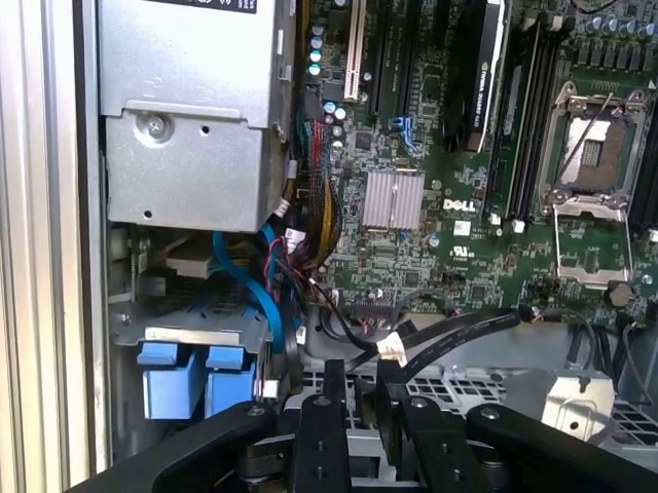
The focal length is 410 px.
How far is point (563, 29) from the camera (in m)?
0.284
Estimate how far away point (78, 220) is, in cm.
16.3
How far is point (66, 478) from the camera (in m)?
0.187
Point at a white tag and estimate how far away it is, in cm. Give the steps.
Position in the image: (391, 350)
Endpoints: (378, 355), (403, 347)
Size in pixels = √((403 − 378)² + (355 − 347)²) = 26 px
Real size ≈ 1.4 cm
Distance = focal length × real size ÷ size in pixels = 410 × 1.4 ÷ 26 = 22.1 cm
